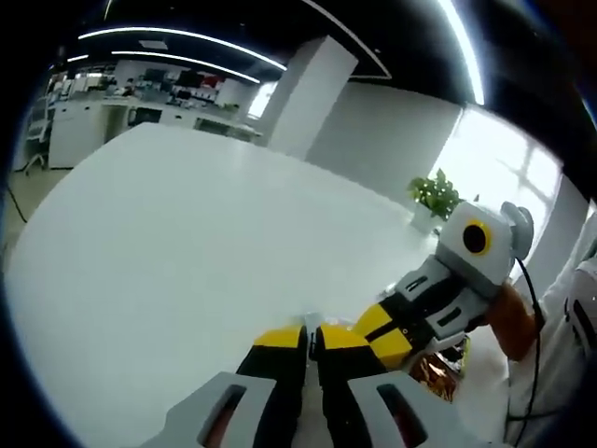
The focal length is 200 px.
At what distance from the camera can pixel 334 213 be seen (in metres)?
0.392

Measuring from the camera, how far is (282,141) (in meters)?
2.477

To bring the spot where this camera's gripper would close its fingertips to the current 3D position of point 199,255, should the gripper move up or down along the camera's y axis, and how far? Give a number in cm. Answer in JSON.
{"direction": "up", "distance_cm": 3.5}

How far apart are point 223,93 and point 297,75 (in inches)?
117.19

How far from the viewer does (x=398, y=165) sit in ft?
7.776

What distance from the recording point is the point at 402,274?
28.3cm

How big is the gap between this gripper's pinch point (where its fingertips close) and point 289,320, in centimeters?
1.2

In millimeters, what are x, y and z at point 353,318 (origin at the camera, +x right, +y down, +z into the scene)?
(39, 71, 155)

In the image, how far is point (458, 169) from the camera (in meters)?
1.854

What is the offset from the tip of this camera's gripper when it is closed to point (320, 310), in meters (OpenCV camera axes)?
(0.012, 0.008, 0.022)

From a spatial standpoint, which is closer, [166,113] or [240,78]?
[166,113]

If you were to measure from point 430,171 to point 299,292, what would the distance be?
2.627 meters

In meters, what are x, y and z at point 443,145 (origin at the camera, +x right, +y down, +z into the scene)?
(1.751, -1.159, 1.914)

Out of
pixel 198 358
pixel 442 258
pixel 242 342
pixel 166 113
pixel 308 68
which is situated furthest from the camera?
pixel 308 68

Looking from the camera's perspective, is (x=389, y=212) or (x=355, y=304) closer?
(x=355, y=304)

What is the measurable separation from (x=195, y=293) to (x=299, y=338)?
0.229 feet

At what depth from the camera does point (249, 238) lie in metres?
0.185

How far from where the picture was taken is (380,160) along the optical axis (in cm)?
255.3

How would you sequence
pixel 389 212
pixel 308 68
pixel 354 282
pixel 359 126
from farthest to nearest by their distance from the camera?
pixel 359 126 > pixel 308 68 > pixel 389 212 > pixel 354 282

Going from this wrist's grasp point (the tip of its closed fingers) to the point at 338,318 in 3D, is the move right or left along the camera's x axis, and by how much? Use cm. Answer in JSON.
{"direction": "right", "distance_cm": 2.7}

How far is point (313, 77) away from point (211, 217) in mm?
2805

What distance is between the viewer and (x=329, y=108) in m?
2.463

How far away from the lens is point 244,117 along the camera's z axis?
404.9cm

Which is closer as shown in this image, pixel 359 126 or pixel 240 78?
pixel 359 126

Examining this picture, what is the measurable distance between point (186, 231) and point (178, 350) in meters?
0.106

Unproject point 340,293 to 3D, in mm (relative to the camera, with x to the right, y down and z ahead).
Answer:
(30, 54, 177)

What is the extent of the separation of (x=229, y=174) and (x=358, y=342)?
326 mm
